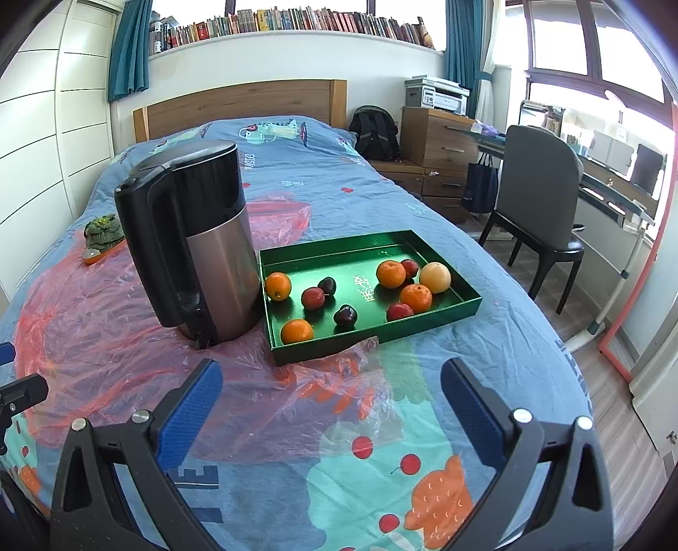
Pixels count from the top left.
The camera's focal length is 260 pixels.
- Split the photo with one vertical cut so the pale yellow fruit at pixel x=434, y=276 and the kettle land in different parts: is the pale yellow fruit at pixel x=434, y=276 in the right or left part?
- Right
- Which vertical line of a 3x3 composition grid lies farther from the kettle: left or right?
- Right
- In a depth visualization where nearer surfaces are drawn brighter, which would appear brighter, the orange at pixel x=392, y=272 or the kettle?
- The kettle
